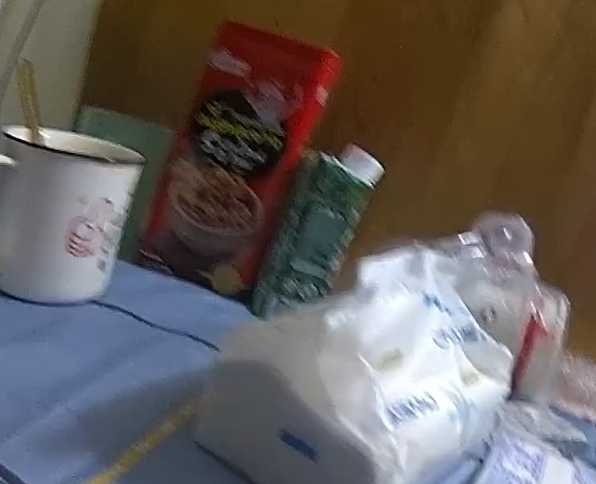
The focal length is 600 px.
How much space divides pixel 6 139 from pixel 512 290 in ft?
1.16

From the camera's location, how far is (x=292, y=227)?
0.42 meters

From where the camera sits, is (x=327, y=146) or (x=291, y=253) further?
(x=327, y=146)

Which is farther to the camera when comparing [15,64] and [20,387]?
[15,64]

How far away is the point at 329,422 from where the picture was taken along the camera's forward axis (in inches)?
7.94

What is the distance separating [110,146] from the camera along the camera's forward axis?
0.38 m

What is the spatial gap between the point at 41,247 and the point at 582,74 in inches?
16.97

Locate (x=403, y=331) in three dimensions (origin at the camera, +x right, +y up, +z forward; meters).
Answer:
(0.044, -0.037, 0.246)

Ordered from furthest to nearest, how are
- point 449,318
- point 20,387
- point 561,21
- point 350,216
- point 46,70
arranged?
point 46,70 > point 561,21 > point 350,216 > point 449,318 > point 20,387

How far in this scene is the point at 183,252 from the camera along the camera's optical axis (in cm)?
43.0

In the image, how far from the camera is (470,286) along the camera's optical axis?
43.0cm

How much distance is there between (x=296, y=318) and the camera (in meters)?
0.22

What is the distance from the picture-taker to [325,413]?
20.3 cm

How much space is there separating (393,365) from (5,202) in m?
0.23

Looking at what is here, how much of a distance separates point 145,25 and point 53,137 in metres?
0.21

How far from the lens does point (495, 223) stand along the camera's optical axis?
473mm

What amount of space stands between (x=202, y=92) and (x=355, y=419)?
28.1 centimetres

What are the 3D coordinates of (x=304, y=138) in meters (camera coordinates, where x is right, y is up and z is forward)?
(0.002, 0.072, 0.415)

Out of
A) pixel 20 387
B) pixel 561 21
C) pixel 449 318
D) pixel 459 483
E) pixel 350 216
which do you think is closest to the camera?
pixel 20 387

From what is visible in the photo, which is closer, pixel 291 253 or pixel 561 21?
pixel 291 253

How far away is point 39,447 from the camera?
0.650ft

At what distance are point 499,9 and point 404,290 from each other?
13.43 inches

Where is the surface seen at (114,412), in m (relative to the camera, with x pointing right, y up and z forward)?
(-0.079, -0.067, 0.239)
